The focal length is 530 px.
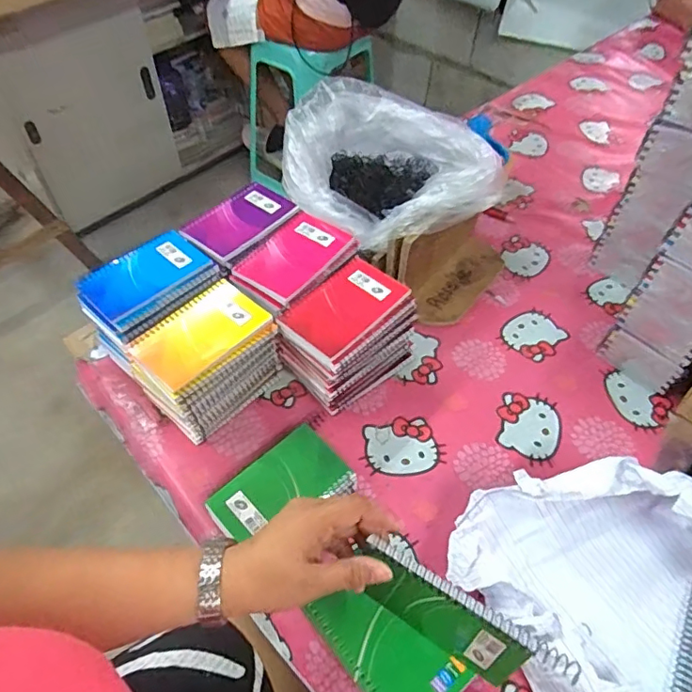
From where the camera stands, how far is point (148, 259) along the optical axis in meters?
0.627

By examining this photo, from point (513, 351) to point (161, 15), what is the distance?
1669mm

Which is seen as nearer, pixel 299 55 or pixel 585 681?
pixel 585 681

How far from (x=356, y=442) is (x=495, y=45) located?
1699mm

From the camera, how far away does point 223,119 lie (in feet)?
7.029

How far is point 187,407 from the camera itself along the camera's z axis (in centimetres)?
52.9

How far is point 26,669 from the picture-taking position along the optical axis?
0.248 metres

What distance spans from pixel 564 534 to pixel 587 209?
0.548 m

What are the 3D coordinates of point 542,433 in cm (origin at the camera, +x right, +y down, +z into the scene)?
(22.8, 10.2, 62.1)

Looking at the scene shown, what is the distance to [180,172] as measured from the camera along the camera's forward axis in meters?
1.938

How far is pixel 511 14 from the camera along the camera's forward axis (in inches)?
66.89

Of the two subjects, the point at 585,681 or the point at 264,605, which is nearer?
the point at 264,605

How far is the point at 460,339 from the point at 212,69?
1836 millimetres

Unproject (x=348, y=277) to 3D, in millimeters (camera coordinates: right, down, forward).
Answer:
(3, -79, 616)

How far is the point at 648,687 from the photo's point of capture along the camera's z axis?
465 mm

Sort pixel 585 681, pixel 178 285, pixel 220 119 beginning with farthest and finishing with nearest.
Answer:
1. pixel 220 119
2. pixel 178 285
3. pixel 585 681

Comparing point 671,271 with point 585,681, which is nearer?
point 585,681

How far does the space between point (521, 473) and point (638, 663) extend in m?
0.191

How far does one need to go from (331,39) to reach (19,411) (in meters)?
1.341

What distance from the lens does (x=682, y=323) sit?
0.586 metres

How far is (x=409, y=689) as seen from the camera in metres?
0.405

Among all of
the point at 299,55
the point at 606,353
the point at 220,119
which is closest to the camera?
the point at 606,353

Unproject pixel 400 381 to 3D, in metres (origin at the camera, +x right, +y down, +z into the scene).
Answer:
(0.067, 0.044, 0.663)
